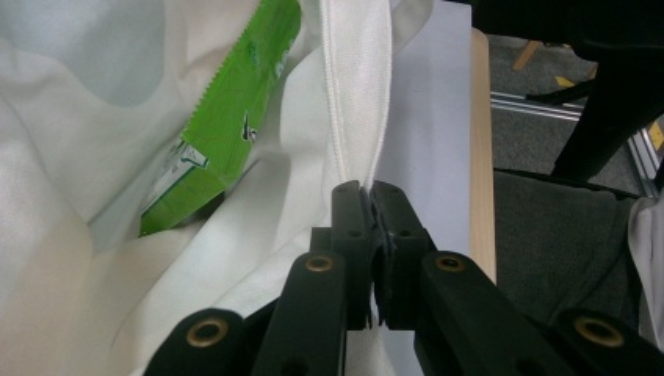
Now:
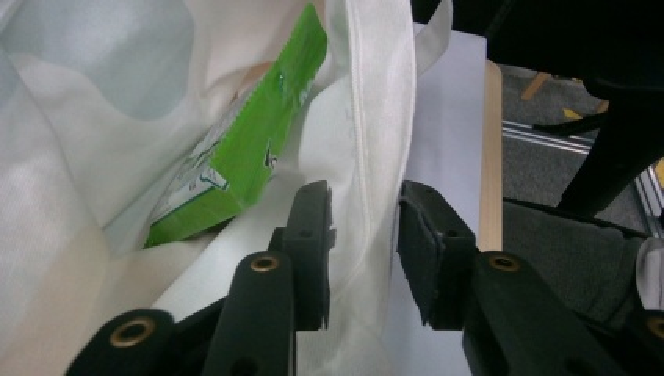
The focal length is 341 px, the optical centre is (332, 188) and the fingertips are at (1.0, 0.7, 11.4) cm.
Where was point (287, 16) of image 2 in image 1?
out of view
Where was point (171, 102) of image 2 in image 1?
[150, 86]
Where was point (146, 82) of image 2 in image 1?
[121, 68]
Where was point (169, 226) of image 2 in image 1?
[159, 214]
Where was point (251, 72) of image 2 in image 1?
[228, 51]
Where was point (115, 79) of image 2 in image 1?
[90, 64]
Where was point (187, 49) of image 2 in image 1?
[160, 29]
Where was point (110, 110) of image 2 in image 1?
[89, 97]
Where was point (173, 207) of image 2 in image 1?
[159, 194]
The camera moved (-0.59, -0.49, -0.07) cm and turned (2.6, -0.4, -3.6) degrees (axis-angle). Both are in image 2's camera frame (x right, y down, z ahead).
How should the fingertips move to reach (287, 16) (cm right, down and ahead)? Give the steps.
In image 1: out of view, so can't triangulate
Depth by eye ~ 27.9 cm
Right of the camera = (x - centre x) * depth / focal length = (287 - 332) * 27.9 / 341 = -3.7 cm
Down from the camera = (y - centre y) * depth / focal length = (16 - 188) * 27.9 / 341 = -14.1 cm
From the fingertips = (right, down, depth) - fingertips = (-3.7, -14.1, 27.9) - (1.0, 0.7, 11.4) = (-4.7, -14.8, 16.5) cm
Would closing now pinch that exact spot? no
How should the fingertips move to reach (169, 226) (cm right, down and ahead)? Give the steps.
In image 1: (159, 214)
Lens distortion: small
With the camera's turn undone = (159, 214) rotated by (-2.6, 0.4, 3.6) degrees = (160, 219)
Shift in x = 160 - 169 = -9 px, too small to triangulate
Depth by eye ~ 20.4 cm
Right of the camera = (x - centre x) * depth / focal length = (169 - 332) * 20.4 / 341 = -9.8 cm
Down from the camera = (y - centre y) * depth / focal length = (226 - 188) * 20.4 / 341 = 2.3 cm
From the fingertips = (right, down, depth) - fingertips = (-9.8, 2.3, 20.4) - (1.0, 0.7, 11.4) = (-10.8, 1.6, 9.0) cm
Would closing now pinch that exact spot? no
